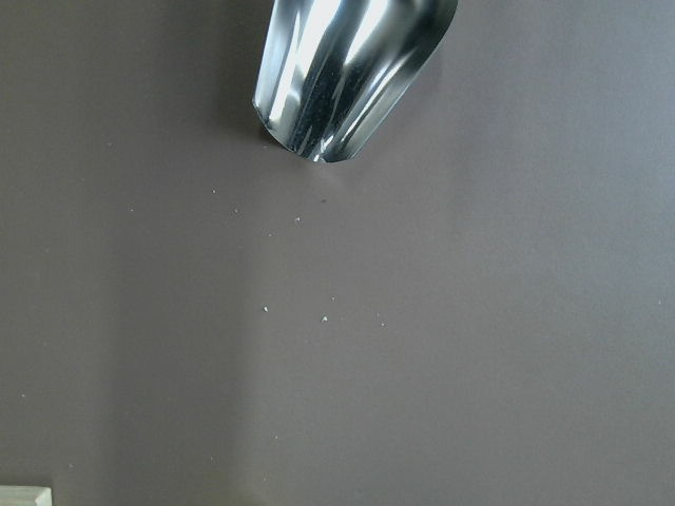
Please tell me the depth of the surface at (143, 190) as seen from the camera. A rough figure will do.
12 in
Please tell me the depth of the surface at (21, 257) as seen from the camera. A rough figure will do.
13 in
Please tell me the depth of the surface at (437, 35) as seen from the camera. A rough figure will do.
11 in
Please tell me the depth of the surface at (226, 82) as seen from the camera. A rough figure will do.
12 in
Please tell me the depth of the surface at (474, 95) as seen from the camera. A rough figure will do.
12 in
Please tell me the depth of the surface at (234, 440) as seen from the camera. A rough figure will do.
13 in
What's the depth of the surface at (552, 469) in this frame? A rough figure will do.
13 in
How far apart, point to point, are the surface at (21, 257) and the surface at (226, 82)? A rough figure will do.
7 in
